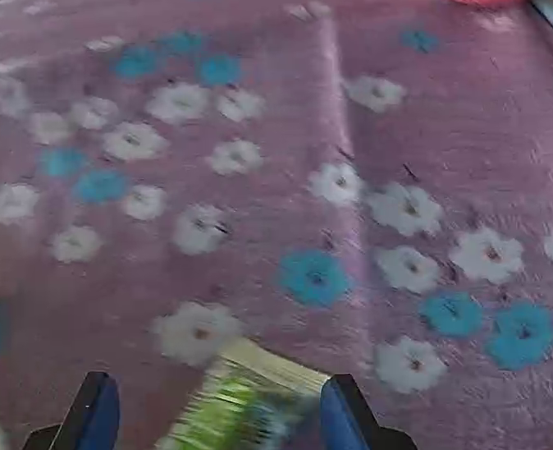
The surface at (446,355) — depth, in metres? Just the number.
0.148
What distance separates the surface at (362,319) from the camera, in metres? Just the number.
0.158
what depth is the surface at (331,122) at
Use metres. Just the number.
0.209
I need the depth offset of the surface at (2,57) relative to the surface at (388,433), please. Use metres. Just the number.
0.186
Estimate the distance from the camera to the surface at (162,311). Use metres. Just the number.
0.164
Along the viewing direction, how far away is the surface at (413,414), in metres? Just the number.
0.138
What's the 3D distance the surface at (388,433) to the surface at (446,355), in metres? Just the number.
0.064
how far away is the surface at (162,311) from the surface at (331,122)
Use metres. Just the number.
0.104
